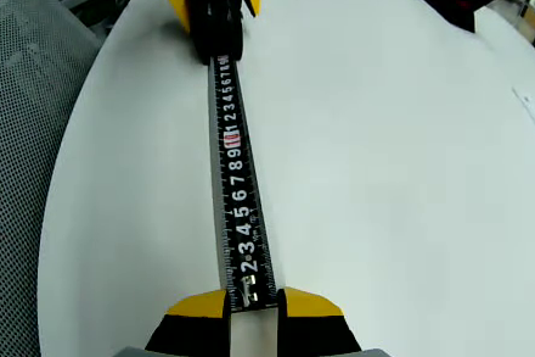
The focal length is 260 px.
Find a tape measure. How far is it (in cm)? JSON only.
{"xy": [249, 284], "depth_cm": 11.6}
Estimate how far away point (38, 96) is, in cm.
19.0
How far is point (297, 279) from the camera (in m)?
0.127
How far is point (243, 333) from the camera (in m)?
0.112
